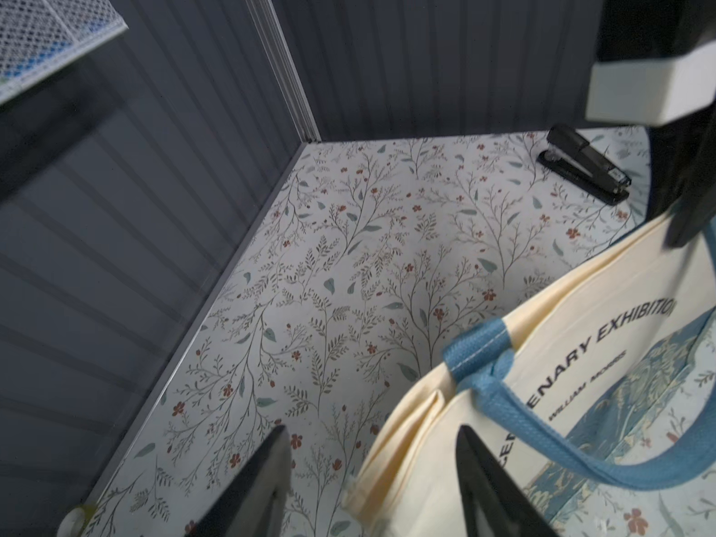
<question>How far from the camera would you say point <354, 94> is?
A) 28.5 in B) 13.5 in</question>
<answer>A</answer>
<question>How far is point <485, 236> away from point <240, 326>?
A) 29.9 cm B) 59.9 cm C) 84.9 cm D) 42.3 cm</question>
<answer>D</answer>
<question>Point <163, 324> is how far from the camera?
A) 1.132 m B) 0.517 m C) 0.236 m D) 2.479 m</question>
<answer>B</answer>
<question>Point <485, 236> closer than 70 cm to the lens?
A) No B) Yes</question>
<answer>B</answer>
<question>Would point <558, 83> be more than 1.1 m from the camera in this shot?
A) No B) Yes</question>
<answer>A</answer>
